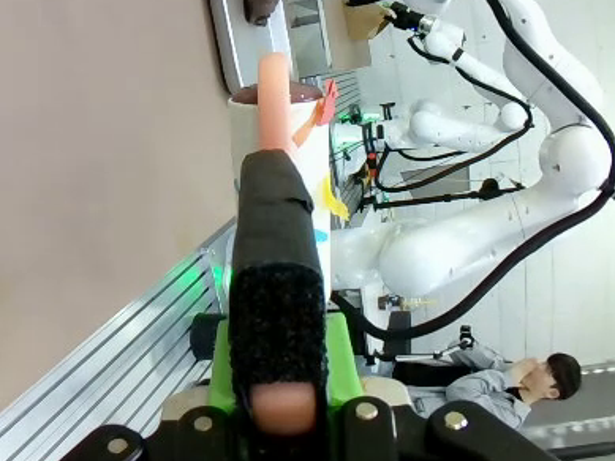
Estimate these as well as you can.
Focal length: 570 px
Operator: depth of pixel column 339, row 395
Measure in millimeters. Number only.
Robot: 117
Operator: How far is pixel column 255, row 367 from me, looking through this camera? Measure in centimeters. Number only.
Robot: 11.0
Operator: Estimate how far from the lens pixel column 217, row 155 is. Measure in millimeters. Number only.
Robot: 714
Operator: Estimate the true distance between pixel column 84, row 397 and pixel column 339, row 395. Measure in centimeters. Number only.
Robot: 60.0
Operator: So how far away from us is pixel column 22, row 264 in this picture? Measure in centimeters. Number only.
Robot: 36.5
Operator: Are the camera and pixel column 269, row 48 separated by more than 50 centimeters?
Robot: Yes
